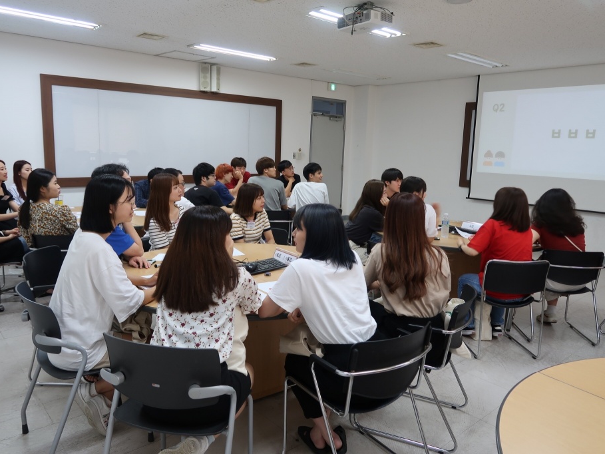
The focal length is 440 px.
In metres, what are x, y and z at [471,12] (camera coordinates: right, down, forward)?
(1.61, -2.04, 4.25)

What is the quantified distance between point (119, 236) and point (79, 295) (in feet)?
2.23

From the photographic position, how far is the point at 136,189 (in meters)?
5.32

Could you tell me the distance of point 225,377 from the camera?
1.79m

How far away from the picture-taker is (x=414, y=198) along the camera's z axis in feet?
7.93

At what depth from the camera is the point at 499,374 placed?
3.21m

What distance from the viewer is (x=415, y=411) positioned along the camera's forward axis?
2059 mm

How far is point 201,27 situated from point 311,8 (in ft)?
4.84

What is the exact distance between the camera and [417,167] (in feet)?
29.3

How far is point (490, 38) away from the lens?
5.18m

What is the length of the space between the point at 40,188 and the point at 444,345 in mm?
3273

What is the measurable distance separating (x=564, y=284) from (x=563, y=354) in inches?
22.2

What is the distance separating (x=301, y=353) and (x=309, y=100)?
24.3 ft

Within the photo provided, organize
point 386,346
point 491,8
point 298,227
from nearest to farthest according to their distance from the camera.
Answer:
point 386,346 < point 298,227 < point 491,8

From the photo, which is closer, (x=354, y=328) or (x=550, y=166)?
(x=354, y=328)

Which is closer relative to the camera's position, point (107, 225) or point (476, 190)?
point (107, 225)

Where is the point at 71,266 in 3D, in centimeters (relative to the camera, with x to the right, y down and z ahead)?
(-105, 18, 200)

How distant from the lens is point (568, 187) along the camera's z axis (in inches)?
276

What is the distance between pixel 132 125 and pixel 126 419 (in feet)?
18.9

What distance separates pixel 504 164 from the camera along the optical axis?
7625 millimetres

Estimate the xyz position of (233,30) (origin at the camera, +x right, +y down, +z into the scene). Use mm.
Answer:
(-797, -2282, 5149)

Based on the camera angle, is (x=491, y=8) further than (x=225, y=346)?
Yes

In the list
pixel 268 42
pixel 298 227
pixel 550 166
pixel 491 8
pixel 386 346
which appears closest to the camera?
pixel 386 346
